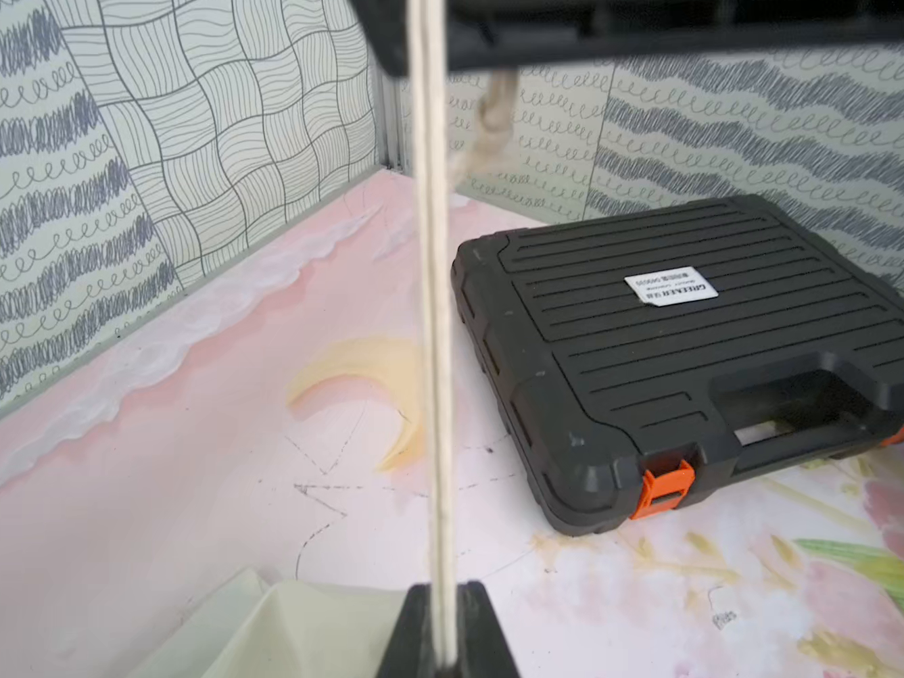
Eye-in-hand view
(1) Does the TCP fall short of the white label at pixel <678, 284> after 20 cm along its heading? (Y/N)
Solution: Y
(2) Find: distance between gripper tips and the black ribbed hard plastic case at pixel <804, 360>. Measure in centimeters. A rough figure will do. Leave out the unit.
Solution: 38
(3) Test item: indicate whether the white label at pixel <678, 284> is located left or right of the gripper.
Solution: right
